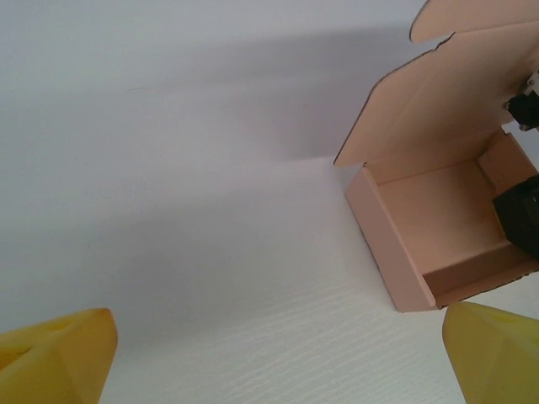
If the hand keeps moving straight where it points, how far until the fingertips are level with the paper box near (438, 228), in centimetres?
17 cm

Should you shift left or right to be lined up with the paper box near (438, 228)?
right

